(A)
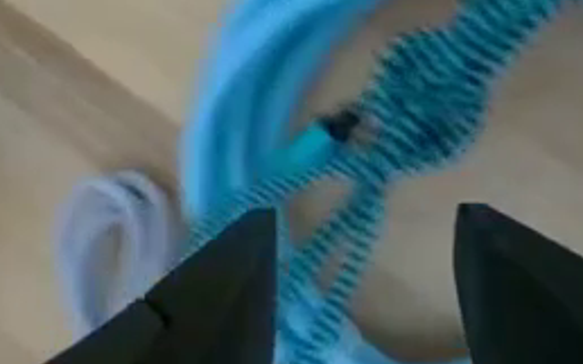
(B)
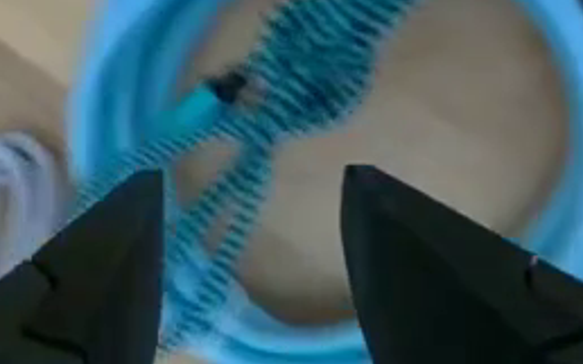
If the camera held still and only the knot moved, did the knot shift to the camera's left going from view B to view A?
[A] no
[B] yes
[A] no
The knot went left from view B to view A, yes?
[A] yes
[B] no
[B] no
